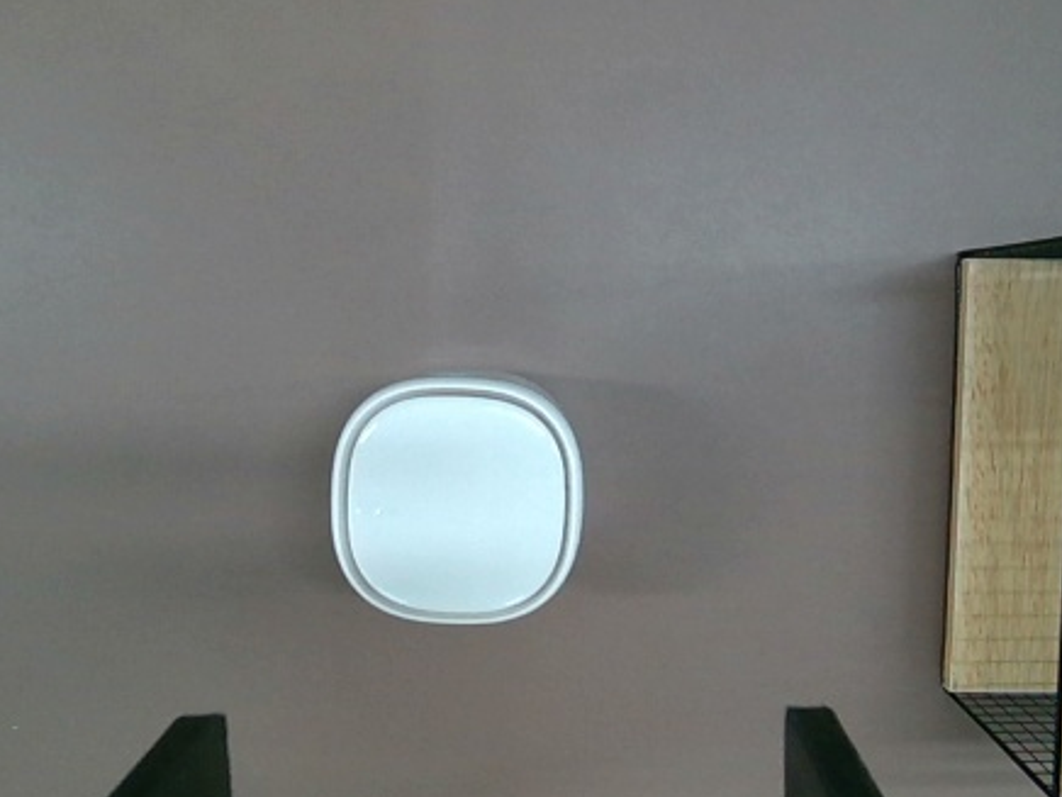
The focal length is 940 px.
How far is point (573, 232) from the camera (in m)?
0.620
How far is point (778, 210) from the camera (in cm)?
61.9
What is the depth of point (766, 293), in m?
0.624
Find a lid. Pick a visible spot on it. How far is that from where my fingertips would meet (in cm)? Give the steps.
Where the fingertips would meet: pixel (517, 704), depth ≈ 15.5 cm
Lid: pixel (454, 466), depth ≈ 49.1 cm
Ahead = object depth − fingertip depth = 49.1 − 15.5 = 33.6 cm
Right of the fingertips ≈ -5.4 cm
Down from the fingertips ≈ -0.9 cm
Total distance = √(ahead² + right² + down²) = √(33.6² + (-5.4)² + (-0.9)²) = 34.0 cm
